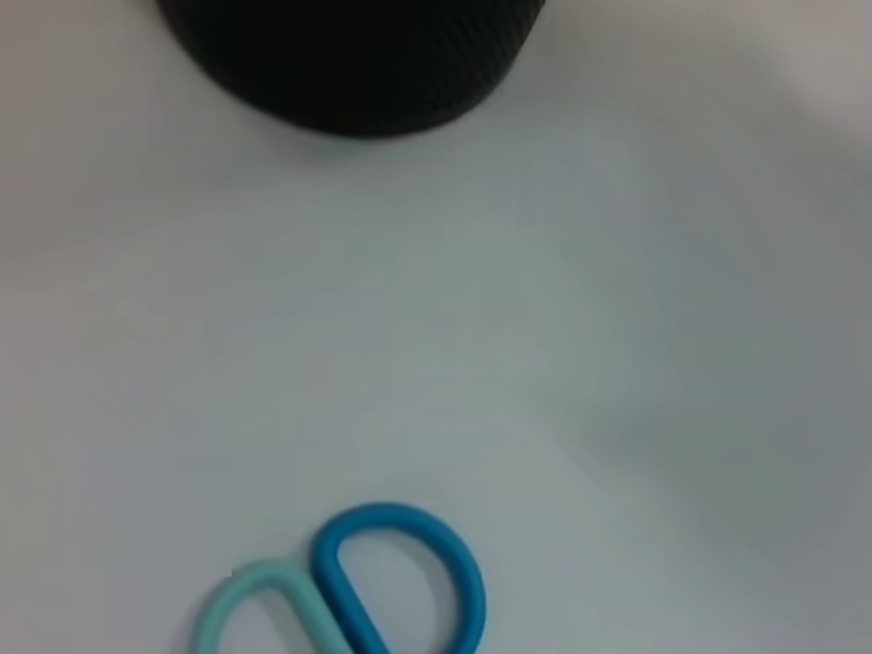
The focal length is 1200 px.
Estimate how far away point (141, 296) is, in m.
0.219
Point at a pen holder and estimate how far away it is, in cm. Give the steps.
Location: (363, 40)
Opposite edges: (179, 39), (524, 39)
Size in the image = 524 - 179 = 345 px
True size ≈ 6.6 cm
Distance = focal length × true size / size in the image = 1200 × 6.6 / 345 = 23.0 cm
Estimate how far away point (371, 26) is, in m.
0.208
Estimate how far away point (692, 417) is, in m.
0.236
